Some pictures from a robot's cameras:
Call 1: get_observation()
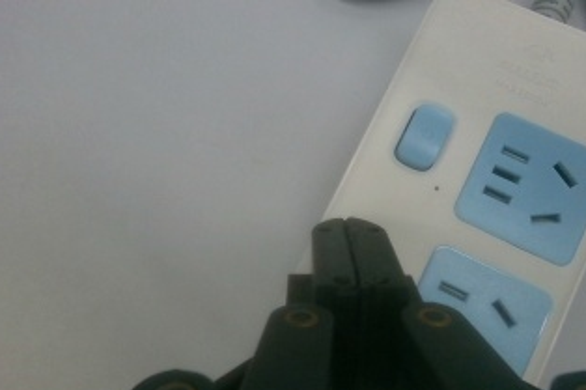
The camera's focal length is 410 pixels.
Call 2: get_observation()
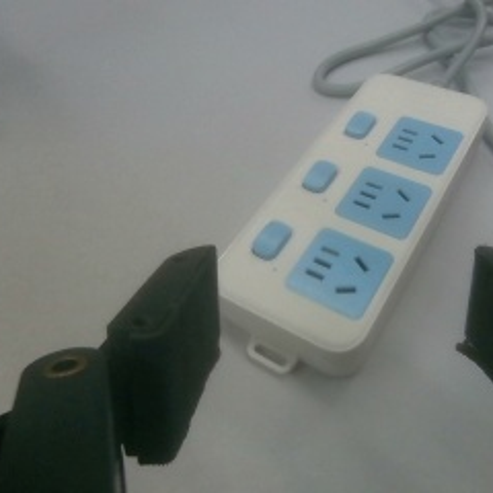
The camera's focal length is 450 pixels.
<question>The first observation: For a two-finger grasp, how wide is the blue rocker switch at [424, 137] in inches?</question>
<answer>0.5 inches</answer>
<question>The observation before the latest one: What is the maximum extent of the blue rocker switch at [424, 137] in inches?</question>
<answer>0.8 inches</answer>
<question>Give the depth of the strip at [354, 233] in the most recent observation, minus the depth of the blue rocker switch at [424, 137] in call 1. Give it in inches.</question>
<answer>3.0 inches</answer>
